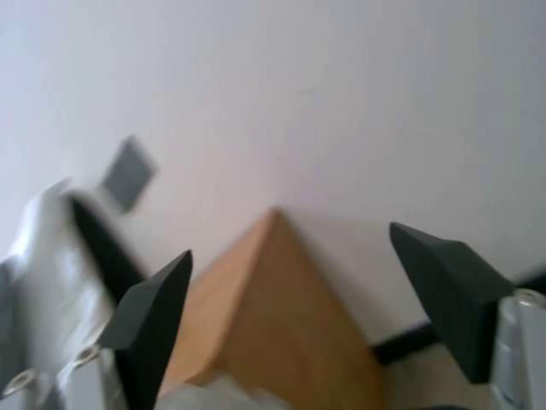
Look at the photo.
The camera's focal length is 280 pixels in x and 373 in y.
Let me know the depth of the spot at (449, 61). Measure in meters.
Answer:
Around 0.45 m.
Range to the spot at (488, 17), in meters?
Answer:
Estimated at 0.41 m.
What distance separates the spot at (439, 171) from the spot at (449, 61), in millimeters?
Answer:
Around 148 mm.
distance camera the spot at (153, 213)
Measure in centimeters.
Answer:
That's 76 cm.
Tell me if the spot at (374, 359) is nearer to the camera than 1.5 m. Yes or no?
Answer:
Yes.
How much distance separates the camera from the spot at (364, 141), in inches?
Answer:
21 in or so.
